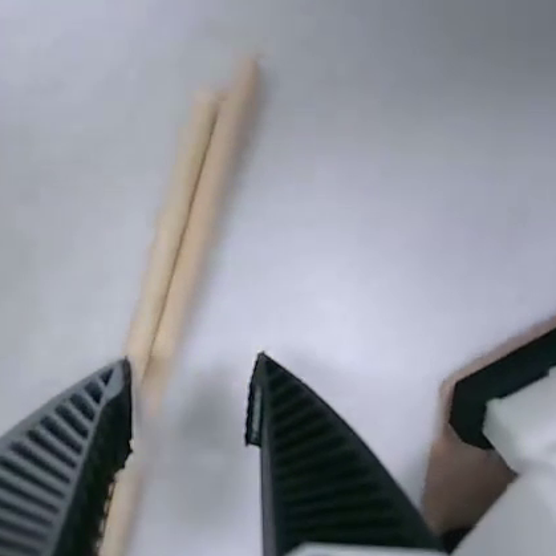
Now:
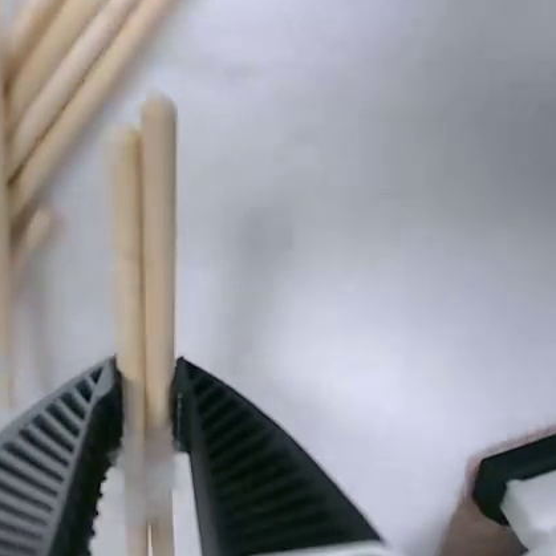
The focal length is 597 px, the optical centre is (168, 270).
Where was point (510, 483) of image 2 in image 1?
[489, 403]
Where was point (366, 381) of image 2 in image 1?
[316, 317]
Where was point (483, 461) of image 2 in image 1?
[457, 384]
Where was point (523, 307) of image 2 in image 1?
[478, 203]
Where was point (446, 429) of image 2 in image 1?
[412, 355]
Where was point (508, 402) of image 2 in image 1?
[476, 314]
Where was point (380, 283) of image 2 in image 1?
[313, 201]
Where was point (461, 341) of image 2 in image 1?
[414, 254]
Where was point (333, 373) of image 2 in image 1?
[278, 314]
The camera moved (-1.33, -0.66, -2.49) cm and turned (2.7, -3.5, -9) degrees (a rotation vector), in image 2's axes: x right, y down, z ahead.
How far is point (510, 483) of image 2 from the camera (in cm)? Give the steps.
Same point in image 1: (489, 403)
Lens distortion: small
Without the rotation = (489, 403) rotated by (-2.7, 3.5, 9) degrees = (514, 492)
Shift in y = 492 - 483 = 9 px, too small to triangulate
Depth ~ 16.7 cm
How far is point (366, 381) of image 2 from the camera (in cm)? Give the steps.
Same point in image 1: (316, 317)
Lens distortion: small
Without the rotation = (316, 317) rotated by (-2.7, 3.5, 9) degrees = (344, 372)
Shift in x = 344 - 366 = -22 px
Pixels from centre = 344 - 168 = 176 px
Depth = (focal length * move right - pixels from centre * move ahead) / shift = (597 * (-1.33) - 176 * (-2.49)) / (-22) = (-794.01 - (-438.24)) / (-22) = -355.77 / (-22) = 16.2 cm
